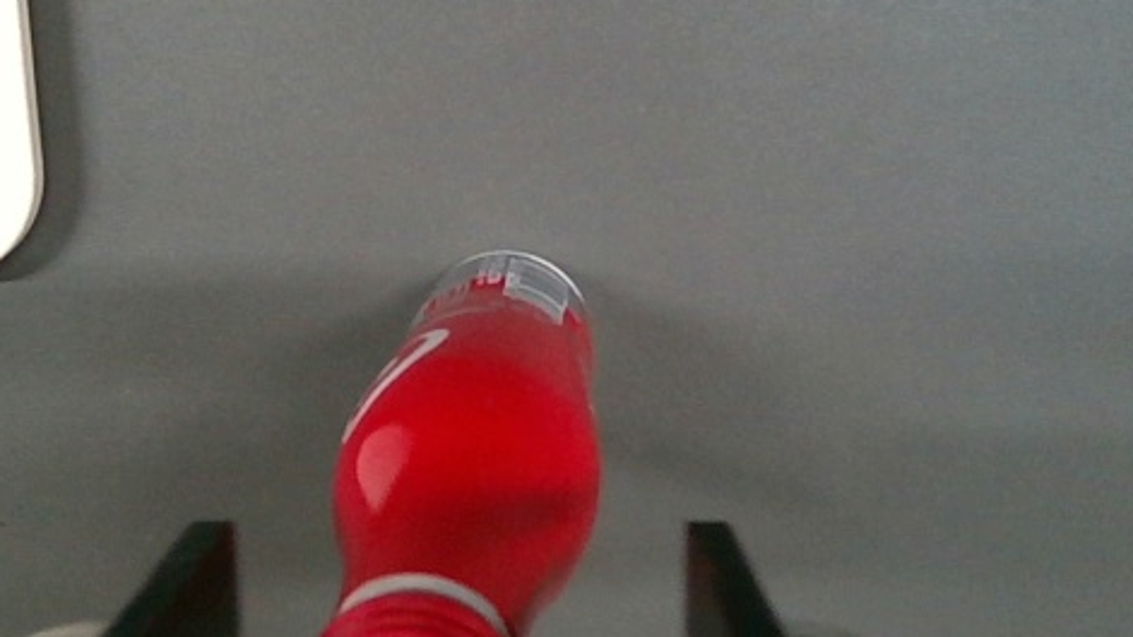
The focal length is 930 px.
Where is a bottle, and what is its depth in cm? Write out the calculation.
Location: (465, 474)
Opposite edges: (335, 516), (573, 562)
Size in pixels = √((573 - 335)² + (562 - 516)²) = 242 px
True size ≈ 4.0 cm
Depth = focal length × true size / size in pixels = 930 × 4.0 / 242 = 15.4 cm
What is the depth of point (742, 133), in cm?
27.3
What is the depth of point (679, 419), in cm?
28.8
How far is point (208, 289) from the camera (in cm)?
28.6
